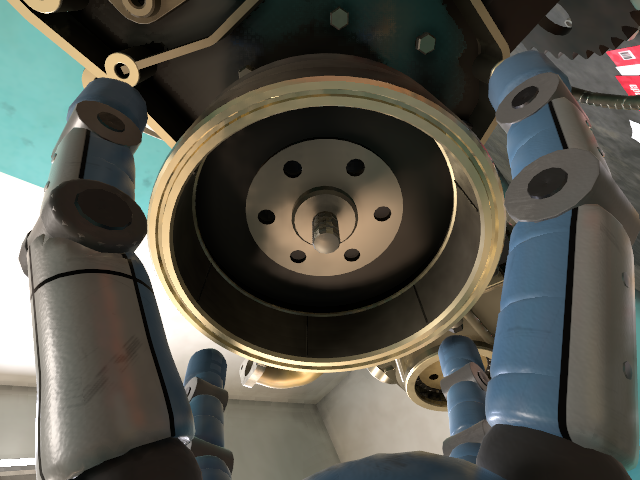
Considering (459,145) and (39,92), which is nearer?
(459,145)

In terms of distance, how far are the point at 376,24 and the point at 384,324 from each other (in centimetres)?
13.6

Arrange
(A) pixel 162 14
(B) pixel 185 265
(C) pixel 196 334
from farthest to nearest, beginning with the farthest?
(C) pixel 196 334
(A) pixel 162 14
(B) pixel 185 265

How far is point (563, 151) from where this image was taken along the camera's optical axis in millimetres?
61

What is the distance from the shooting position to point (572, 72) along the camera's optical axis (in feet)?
3.196

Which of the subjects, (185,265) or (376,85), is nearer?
(376,85)

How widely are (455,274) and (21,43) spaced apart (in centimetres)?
159.4

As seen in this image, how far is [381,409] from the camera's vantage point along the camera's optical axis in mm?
3311

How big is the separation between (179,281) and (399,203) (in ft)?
0.281

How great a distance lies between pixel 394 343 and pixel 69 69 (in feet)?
5.174

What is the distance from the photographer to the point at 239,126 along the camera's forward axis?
0.095 m

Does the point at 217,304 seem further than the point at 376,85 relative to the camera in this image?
Yes

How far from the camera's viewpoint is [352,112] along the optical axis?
127 millimetres

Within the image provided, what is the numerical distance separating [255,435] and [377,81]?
10.865 feet

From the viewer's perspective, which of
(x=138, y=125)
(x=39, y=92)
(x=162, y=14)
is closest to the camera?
(x=138, y=125)

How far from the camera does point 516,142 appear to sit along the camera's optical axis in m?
0.073

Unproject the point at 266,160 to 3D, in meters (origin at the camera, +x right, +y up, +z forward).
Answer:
(-0.020, 0.029, 0.136)

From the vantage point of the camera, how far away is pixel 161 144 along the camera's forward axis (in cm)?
156.3

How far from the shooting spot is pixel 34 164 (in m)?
1.419

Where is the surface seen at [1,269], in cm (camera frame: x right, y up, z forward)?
(-139.1, -12.9, 161.9)

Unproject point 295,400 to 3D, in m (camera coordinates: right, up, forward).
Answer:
(-0.234, -1.536, 3.548)

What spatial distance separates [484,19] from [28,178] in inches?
69.55

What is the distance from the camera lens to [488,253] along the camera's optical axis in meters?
0.120
